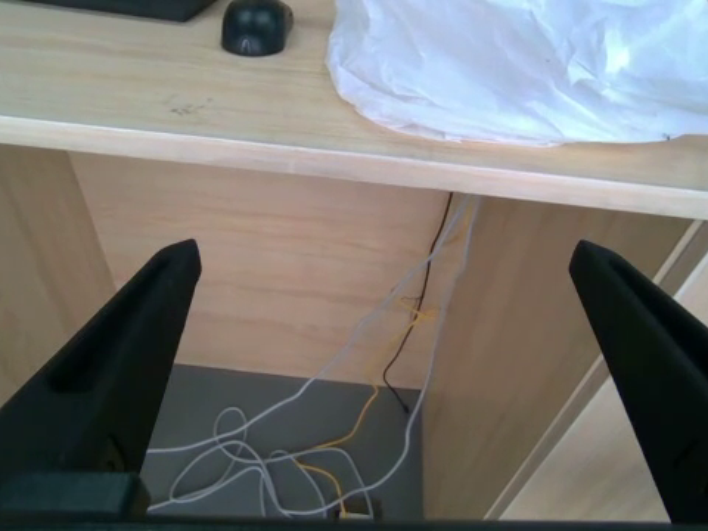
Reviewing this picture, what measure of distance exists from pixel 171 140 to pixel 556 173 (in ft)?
0.682

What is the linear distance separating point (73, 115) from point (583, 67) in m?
0.272

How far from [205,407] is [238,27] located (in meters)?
0.995

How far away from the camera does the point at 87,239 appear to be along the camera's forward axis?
928 millimetres

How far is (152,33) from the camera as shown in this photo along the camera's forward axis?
39.7 cm

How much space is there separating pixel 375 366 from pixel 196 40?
911 millimetres

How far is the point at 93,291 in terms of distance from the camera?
38.47 inches

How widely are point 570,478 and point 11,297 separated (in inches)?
32.28

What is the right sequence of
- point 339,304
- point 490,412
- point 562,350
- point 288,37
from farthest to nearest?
1. point 339,304
2. point 490,412
3. point 562,350
4. point 288,37

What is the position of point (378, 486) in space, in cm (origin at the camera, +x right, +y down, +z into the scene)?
(5.5, 48.3, 107.1)

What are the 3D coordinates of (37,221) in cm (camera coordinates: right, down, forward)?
(-50.8, -7.0, 78.9)

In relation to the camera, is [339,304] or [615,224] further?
[339,304]

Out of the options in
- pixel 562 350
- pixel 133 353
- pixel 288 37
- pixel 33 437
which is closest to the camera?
pixel 33 437

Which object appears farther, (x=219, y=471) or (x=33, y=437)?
(x=219, y=471)

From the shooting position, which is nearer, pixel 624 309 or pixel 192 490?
pixel 624 309

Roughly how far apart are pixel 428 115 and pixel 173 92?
162 millimetres

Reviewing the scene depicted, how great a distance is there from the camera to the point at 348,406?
1.184 meters

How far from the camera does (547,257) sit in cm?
54.1

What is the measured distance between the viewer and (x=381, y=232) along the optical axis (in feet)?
2.961

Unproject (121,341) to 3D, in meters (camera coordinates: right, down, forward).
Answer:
(-0.044, 0.014, 0.093)

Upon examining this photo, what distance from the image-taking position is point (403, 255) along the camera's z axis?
93.7 cm

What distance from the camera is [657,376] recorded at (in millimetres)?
95

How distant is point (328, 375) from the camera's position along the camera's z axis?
1228 millimetres
